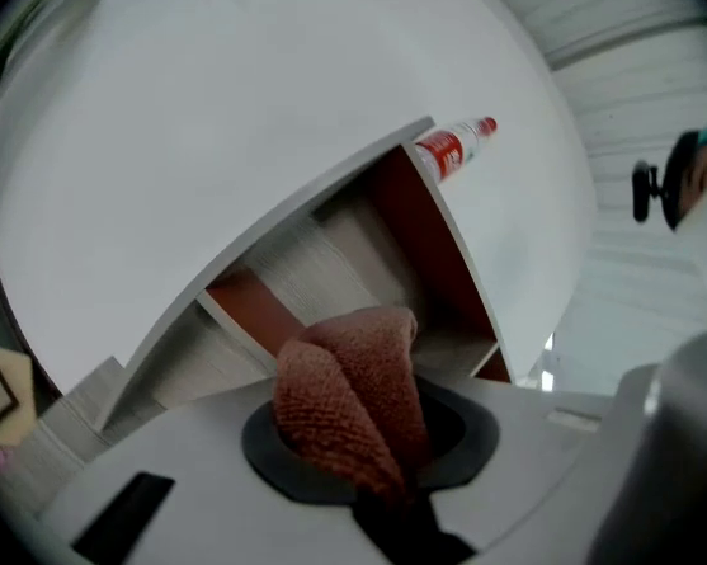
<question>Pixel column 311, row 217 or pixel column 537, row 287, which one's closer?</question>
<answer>Pixel column 311, row 217 is closer to the camera.</answer>
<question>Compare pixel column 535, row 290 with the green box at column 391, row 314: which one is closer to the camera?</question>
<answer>This image doesn't seem to have a green box in it.</answer>
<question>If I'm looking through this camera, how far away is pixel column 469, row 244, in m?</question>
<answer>Pixel column 469, row 244 sits about 0.348m away.</answer>
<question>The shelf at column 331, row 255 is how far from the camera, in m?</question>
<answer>It's roughly 0.284m from the lens.</answer>
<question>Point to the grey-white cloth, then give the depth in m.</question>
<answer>There isn't a grey-white cloth in this view.</answer>
